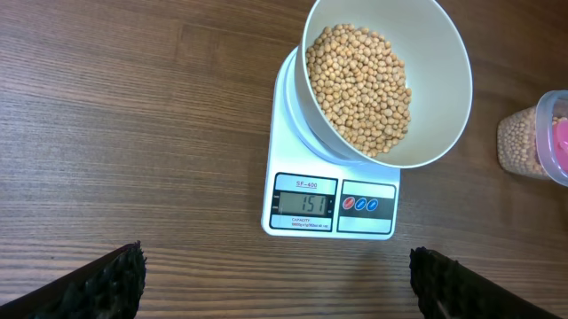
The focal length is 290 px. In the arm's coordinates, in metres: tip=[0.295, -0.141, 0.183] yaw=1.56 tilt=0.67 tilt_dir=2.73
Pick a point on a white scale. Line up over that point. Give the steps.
White scale: at (330, 193)
Spot straight below the gripper: (225, 223)
Error right in the picture ≈ 0.104 m
Error up in the picture ≈ 0.030 m
Picture right, in the arm's axes = (cos(yaw), sin(yaw)) = (cos(1.56), sin(1.56)) = (0.011, 1.000)
Picture up, in the arm's axes = (-sin(yaw), cos(yaw)) = (-1.000, 0.011)
Move = error right · picture right + error up · picture up = 0.104 · (0.011, 1.000) + 0.030 · (-1.000, 0.011) = (-0.029, 0.104) m
Target = tip + move = (0.295, -0.141) + (-0.029, 0.104) = (0.266, -0.037) m
Length of the move = √((-0.029)² + 0.104²) = 0.108 m
Lined up before the move (within 0.02 m)? 0.108 ≥ 0.02, so no
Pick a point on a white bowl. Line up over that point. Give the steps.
White bowl: at (413, 21)
Spot straight below the gripper: (225, 223)
Error right in the picture ≈ 0.163 m
Error up in the picture ≈ 0.195 m
Picture right, in the arm's axes = (cos(yaw), sin(yaw)) = (cos(1.56), sin(1.56)) = (0.011, 1.000)
Picture up, in the arm's axes = (-sin(yaw), cos(yaw)) = (-1.000, 0.011)
Move = error right · picture right + error up · picture up = 0.163 · (0.011, 1.000) + 0.195 · (-1.000, 0.011) = (-0.193, 0.165) m
Target = tip + move = (0.295, -0.141) + (-0.193, 0.165) = (0.102, 0.024) m
Length of the move = √((-0.193)² + 0.165²) = 0.254 m
Lined up before the move (within 0.02 m)? 0.254 ≥ 0.02, so no
